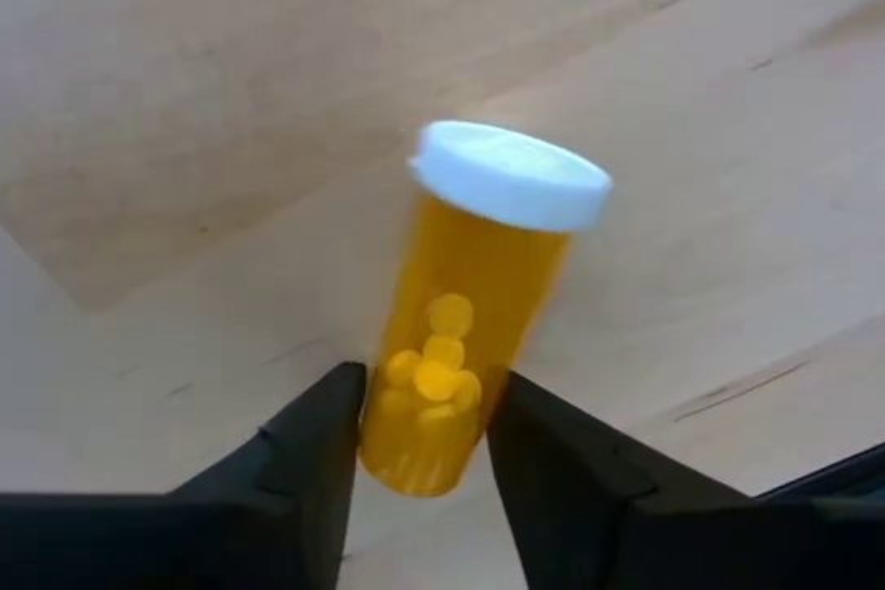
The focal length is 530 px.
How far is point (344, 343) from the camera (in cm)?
10.6
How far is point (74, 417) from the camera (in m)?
0.106
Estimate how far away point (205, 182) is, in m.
0.086
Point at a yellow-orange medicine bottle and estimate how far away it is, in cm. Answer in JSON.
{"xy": [512, 194], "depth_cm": 8.0}
